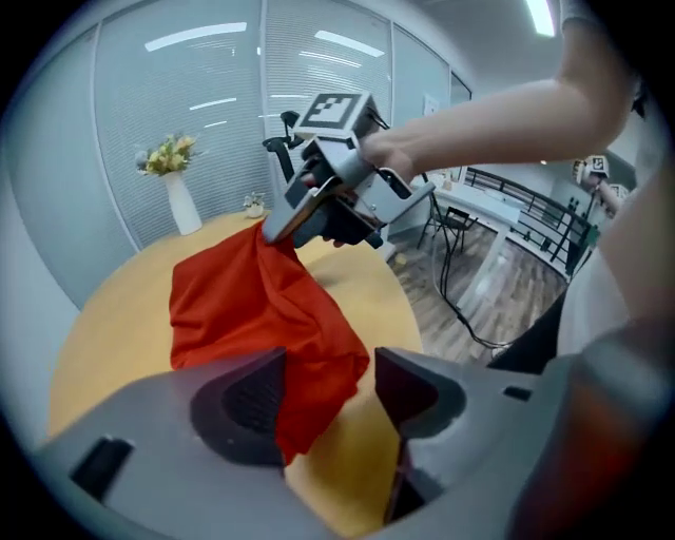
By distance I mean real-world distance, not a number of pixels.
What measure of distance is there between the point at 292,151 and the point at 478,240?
251.8 centimetres

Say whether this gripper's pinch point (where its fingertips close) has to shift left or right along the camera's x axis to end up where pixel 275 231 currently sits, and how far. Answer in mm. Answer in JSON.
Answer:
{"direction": "left", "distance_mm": 75}

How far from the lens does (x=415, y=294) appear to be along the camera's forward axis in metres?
1.177

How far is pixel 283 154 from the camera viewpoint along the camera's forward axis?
52.5 centimetres

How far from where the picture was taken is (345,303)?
0.223 meters

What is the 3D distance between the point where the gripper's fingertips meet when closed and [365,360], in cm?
6.4

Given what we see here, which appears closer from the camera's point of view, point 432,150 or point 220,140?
point 432,150

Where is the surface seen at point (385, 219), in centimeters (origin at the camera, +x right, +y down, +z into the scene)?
(4.6, -4.6, 14.0)

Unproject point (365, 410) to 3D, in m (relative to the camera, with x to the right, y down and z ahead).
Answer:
(0.028, 0.133, 0.118)

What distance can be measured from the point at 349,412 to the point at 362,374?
0.040 meters

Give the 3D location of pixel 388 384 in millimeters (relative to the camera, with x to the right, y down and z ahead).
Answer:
(28, 60, 70)

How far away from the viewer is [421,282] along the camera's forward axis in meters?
1.274

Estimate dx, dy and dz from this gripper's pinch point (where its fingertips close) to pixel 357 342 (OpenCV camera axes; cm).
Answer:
(1.4, 2.2, 4.4)

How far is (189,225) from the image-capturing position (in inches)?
18.16

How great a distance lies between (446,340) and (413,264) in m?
0.781

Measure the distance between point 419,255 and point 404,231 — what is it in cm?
53.9

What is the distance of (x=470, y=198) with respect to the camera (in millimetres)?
779

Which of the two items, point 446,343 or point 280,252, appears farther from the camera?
point 446,343

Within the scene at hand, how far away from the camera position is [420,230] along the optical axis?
197.9cm

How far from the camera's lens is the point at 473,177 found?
2172 mm

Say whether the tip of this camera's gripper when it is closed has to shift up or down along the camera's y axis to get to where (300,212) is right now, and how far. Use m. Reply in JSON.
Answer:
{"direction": "up", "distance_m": 0.112}

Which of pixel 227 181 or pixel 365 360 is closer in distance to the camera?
pixel 365 360

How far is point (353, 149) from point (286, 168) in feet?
1.920

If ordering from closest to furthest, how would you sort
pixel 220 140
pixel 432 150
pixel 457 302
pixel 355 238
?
pixel 432 150 < pixel 355 238 < pixel 220 140 < pixel 457 302

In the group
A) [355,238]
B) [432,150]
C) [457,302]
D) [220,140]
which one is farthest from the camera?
[457,302]

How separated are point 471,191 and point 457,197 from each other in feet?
1.593

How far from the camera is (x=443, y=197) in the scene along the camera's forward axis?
856 mm
